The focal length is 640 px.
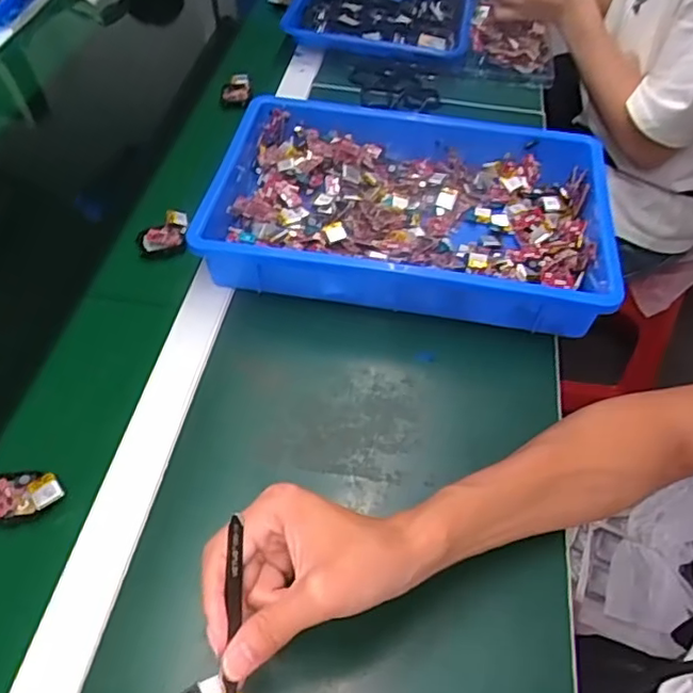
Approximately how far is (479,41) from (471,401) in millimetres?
573

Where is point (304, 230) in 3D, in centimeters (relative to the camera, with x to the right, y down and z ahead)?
(-4.0, -11.1, 61.6)

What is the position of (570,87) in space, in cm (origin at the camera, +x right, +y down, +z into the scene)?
(36.0, -41.4, 103.0)

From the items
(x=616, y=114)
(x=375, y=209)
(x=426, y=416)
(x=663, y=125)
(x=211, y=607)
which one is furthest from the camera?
(x=616, y=114)

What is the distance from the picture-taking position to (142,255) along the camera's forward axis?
0.63 m

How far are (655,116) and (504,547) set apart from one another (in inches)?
23.55

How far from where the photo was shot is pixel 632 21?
832mm

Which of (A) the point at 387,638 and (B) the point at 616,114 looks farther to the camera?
(B) the point at 616,114

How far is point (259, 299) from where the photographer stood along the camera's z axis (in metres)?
0.59

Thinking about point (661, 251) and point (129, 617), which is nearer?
point (129, 617)

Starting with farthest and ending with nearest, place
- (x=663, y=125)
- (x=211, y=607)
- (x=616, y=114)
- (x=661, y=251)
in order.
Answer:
(x=661, y=251)
(x=616, y=114)
(x=663, y=125)
(x=211, y=607)

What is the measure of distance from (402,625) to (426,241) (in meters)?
0.35

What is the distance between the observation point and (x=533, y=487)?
1.369ft

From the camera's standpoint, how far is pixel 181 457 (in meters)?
0.48

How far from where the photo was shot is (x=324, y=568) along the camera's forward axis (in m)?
0.34

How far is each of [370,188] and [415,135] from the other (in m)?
0.08

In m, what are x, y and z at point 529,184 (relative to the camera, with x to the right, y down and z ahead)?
(0.197, -0.174, 0.693)

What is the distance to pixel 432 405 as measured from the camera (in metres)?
0.53

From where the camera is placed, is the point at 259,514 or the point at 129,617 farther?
the point at 129,617

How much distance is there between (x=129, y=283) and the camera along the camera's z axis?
0.61 metres

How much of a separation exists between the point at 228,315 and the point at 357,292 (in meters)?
0.12

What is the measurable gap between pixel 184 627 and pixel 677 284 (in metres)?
0.94

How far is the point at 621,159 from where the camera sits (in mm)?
909
